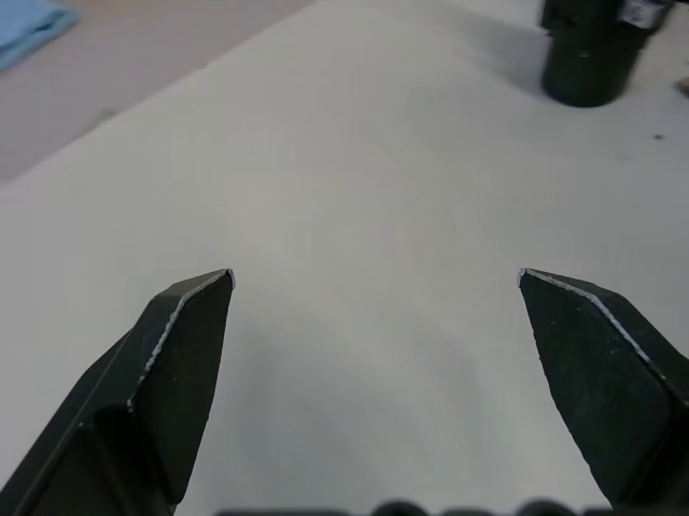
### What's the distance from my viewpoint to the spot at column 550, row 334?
8.9cm

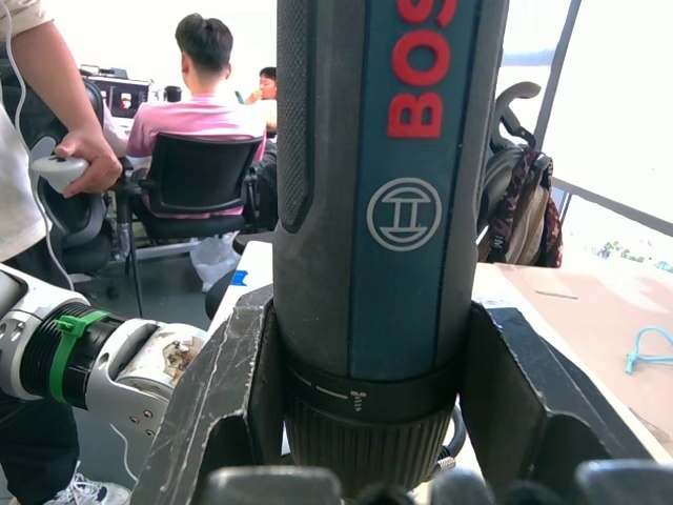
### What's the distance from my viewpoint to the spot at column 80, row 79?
64.1cm

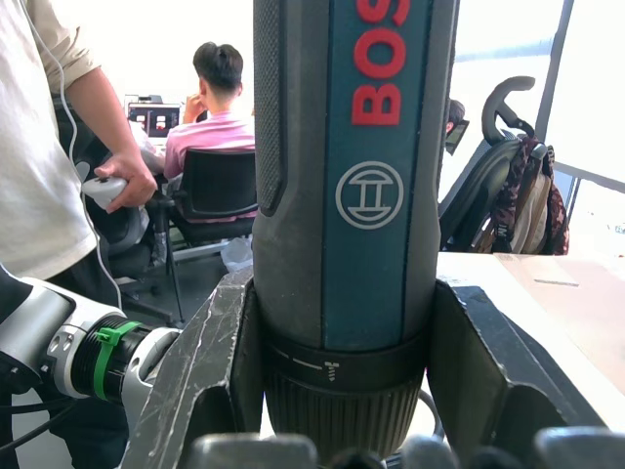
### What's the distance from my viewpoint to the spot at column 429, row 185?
6.7cm

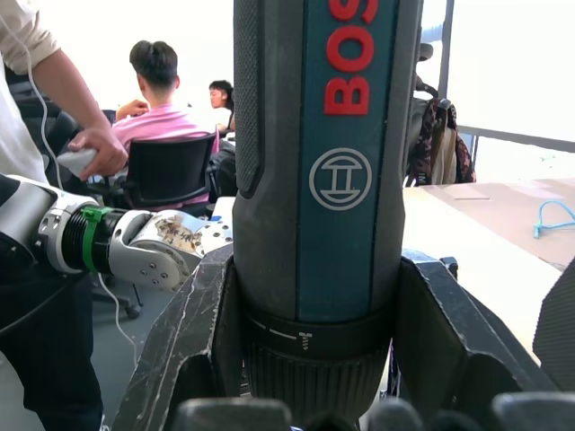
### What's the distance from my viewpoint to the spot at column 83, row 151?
63.4cm

